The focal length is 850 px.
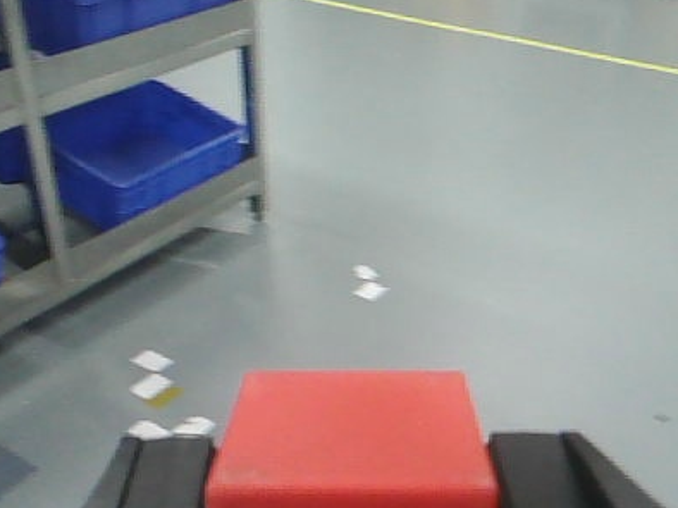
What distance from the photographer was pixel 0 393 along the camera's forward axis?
1617mm

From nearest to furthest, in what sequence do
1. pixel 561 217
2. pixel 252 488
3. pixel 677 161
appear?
pixel 252 488 < pixel 561 217 < pixel 677 161

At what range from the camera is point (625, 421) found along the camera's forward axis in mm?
1576

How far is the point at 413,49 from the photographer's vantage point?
11.399ft

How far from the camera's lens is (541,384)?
1.661 metres

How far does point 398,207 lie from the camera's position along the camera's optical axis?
232.8cm

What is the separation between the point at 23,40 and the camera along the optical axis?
1491 mm

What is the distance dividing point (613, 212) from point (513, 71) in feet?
3.674

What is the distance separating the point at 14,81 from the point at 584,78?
2262mm

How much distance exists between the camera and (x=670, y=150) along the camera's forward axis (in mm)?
2576

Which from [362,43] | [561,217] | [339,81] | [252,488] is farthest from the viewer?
[362,43]

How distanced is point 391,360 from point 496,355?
21.9 cm

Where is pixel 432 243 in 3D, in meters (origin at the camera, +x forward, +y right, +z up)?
(2.140, 0.233, 0.027)

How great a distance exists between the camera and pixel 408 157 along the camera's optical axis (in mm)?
2585

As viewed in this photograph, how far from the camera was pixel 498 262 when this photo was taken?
2.053 metres

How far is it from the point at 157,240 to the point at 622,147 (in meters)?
1.488

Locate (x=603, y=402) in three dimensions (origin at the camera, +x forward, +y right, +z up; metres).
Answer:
(1.613, 0.499, -0.280)

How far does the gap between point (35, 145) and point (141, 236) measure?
1.268 ft

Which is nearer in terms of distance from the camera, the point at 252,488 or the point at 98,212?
the point at 252,488

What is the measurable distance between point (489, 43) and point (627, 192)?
53.15 inches

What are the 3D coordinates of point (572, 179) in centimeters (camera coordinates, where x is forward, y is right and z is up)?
(242.5, 66.1, 21.2)

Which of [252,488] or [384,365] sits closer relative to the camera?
[252,488]

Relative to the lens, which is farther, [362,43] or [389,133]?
[362,43]
